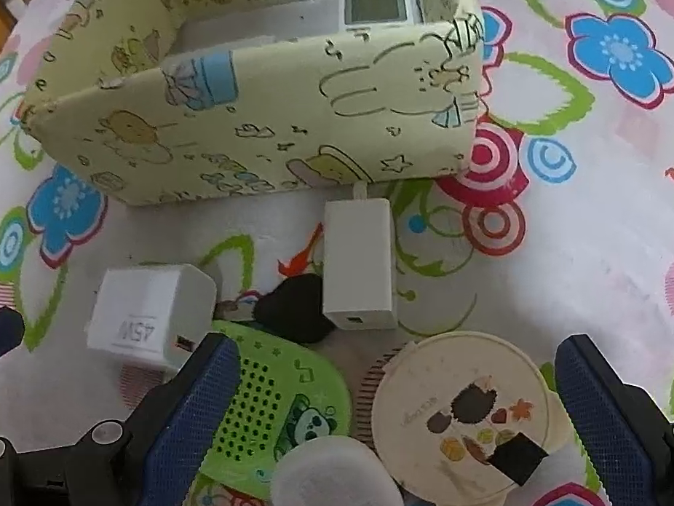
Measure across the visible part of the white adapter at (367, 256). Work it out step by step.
Actual size ≈ 2.7 cm
Endpoints: (322, 258), (393, 256)
Apparent size = √((393 − 322)² + (258 − 256)²) = 71 px
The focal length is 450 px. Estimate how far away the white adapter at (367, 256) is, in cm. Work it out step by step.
Distance = focal length × actual size ÷ apparent size = 450 × 2.7 ÷ 71 = 17.1 cm
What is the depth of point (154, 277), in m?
0.177
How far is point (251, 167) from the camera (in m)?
0.194
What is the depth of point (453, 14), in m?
0.146
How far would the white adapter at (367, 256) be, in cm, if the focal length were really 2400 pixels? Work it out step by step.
Distance = focal length × actual size ÷ apparent size = 2400 × 2.7 ÷ 71 = 91.3 cm
